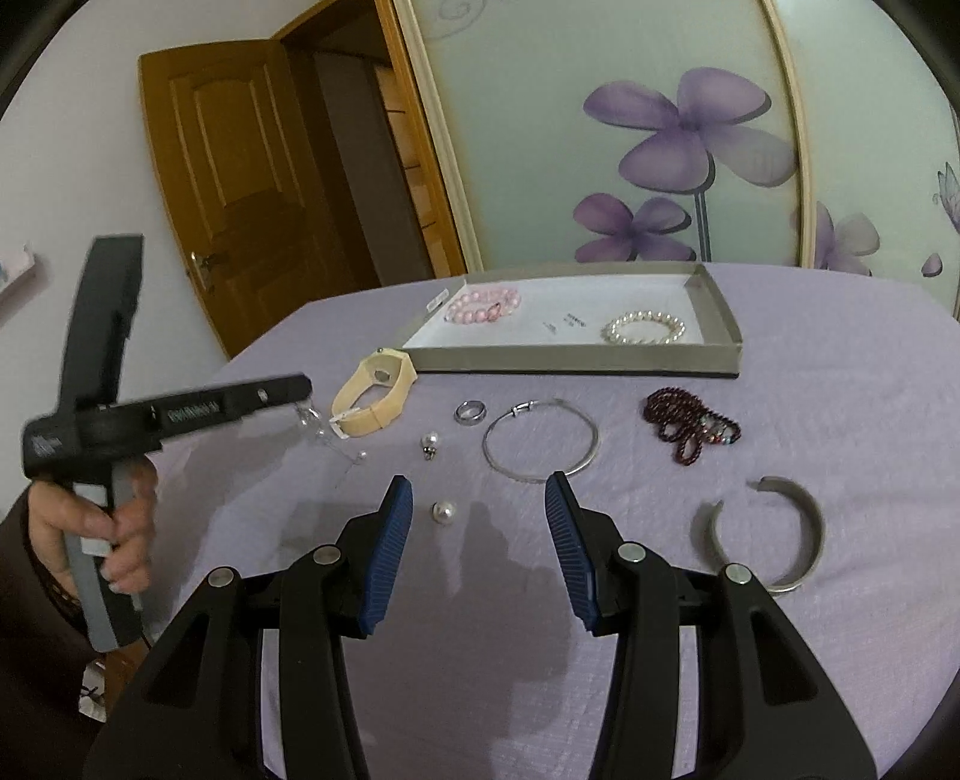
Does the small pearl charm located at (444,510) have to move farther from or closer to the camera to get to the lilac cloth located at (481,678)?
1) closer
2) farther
1

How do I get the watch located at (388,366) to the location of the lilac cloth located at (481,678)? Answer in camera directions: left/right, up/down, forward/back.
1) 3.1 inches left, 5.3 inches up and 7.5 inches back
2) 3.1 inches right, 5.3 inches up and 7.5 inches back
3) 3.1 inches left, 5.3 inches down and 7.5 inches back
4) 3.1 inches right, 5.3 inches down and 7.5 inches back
4

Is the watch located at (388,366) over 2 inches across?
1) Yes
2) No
1

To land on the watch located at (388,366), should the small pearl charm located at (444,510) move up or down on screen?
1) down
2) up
2

